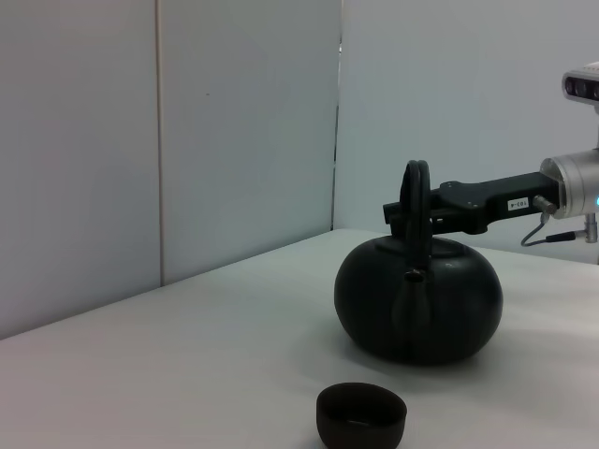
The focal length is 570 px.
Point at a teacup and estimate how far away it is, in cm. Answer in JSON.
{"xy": [361, 417], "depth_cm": 34.7}
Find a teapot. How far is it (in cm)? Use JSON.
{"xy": [419, 300], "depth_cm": 38.9}
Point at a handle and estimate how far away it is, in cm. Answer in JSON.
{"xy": [416, 193], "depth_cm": 42.3}
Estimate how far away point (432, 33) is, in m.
0.833
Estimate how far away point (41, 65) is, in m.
0.474
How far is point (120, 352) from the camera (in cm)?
45.9
